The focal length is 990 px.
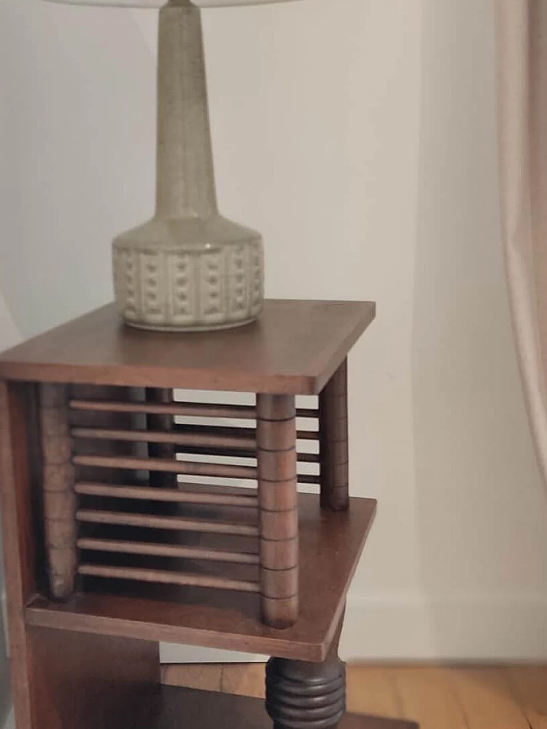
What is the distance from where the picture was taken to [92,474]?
1.34 m

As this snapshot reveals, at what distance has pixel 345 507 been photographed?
146cm

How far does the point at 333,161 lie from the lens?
1.72 metres

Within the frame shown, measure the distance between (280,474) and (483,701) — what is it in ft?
2.98

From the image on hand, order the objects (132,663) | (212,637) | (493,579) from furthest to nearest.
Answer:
1. (493,579)
2. (132,663)
3. (212,637)

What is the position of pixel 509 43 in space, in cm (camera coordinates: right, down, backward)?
(36, -49, -153)

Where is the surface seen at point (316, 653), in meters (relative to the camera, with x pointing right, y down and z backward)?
(0.05, 0.33, -1.13)

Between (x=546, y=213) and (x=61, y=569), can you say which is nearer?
(x=61, y=569)

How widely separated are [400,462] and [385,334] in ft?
0.80

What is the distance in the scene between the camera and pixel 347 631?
1911mm

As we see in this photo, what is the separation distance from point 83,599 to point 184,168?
0.56 m

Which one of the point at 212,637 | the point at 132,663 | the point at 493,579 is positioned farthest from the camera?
the point at 493,579

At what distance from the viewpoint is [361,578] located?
1.91m

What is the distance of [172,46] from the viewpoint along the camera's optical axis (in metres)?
1.22

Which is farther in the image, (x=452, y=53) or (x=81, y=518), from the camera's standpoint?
(x=452, y=53)

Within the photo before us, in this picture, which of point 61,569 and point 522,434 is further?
point 522,434

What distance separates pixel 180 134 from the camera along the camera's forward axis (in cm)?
124

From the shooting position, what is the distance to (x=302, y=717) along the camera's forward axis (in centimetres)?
134

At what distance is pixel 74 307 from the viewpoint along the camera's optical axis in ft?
5.77

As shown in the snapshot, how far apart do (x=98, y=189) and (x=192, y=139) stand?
52 centimetres

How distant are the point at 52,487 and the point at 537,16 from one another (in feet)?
3.39

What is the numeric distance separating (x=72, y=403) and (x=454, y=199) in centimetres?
86

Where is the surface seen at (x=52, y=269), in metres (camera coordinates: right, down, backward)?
(-0.39, -0.17, -1.74)
